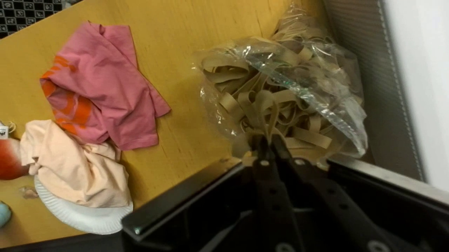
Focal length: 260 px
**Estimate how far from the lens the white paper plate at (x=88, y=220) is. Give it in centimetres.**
60.3 cm

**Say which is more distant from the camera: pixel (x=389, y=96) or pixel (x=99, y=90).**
Pixel (x=99, y=90)

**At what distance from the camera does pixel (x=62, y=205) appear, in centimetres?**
59.1 cm

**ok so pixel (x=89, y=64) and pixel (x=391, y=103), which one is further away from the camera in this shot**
Pixel (x=89, y=64)

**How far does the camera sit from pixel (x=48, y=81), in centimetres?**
36.9 cm

